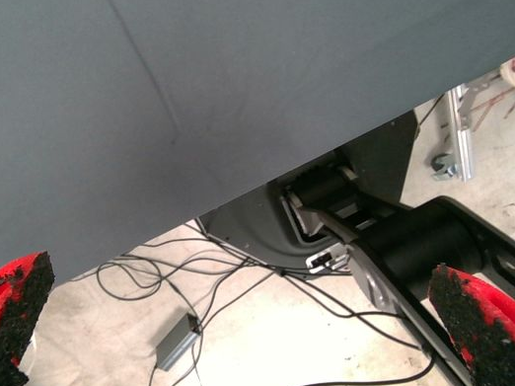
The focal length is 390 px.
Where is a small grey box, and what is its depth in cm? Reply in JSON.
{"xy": [183, 335], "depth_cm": 159.9}
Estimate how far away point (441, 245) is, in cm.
56.0
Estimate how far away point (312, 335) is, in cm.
181.2
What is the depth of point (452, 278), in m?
0.089
